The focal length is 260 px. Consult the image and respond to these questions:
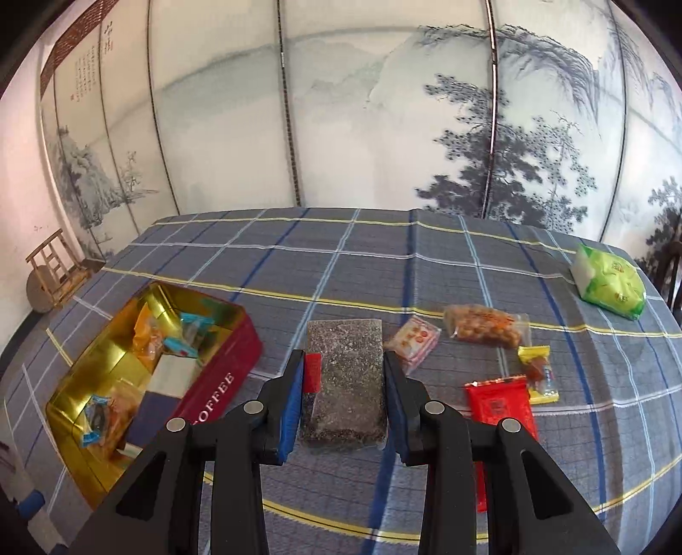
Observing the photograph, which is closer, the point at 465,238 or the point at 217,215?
the point at 465,238

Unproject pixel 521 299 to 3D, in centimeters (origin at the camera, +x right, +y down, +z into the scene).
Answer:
(23.0, 1.4, 28.0)

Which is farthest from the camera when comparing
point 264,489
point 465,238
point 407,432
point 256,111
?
point 256,111

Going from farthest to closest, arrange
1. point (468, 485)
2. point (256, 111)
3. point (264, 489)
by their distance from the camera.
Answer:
point (256, 111)
point (264, 489)
point (468, 485)

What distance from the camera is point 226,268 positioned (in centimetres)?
37.5

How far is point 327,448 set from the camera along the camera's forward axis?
0.092 meters

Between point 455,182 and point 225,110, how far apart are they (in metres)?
0.644

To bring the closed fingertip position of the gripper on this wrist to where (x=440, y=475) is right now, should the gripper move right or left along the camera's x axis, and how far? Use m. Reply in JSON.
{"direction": "right", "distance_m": 0.024}

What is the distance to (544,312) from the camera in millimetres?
257

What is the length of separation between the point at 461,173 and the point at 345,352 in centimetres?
59.6

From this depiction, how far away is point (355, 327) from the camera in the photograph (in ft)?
0.414

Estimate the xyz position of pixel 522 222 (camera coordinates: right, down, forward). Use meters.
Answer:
(0.491, -0.180, 0.574)

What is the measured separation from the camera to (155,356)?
22.4 centimetres

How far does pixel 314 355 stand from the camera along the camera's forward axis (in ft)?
0.381

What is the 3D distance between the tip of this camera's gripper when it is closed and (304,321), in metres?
0.156

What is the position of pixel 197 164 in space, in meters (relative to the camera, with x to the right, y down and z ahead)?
(-0.458, -0.396, 0.672)

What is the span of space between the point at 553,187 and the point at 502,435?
73.8cm

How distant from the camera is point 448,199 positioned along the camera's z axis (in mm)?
590

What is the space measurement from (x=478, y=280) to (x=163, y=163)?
995 mm

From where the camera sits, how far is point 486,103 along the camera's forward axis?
0.413 metres

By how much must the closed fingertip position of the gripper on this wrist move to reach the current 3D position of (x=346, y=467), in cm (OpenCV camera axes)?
(0.2, 9.3, 3.0)

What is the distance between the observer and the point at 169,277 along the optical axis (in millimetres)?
373

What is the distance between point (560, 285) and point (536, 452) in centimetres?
35.9

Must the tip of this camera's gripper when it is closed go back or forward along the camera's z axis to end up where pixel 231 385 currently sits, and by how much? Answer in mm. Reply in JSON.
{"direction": "forward", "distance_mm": 76}

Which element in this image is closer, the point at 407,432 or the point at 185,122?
the point at 407,432

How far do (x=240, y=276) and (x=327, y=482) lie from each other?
0.952ft

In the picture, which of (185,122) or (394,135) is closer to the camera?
(394,135)
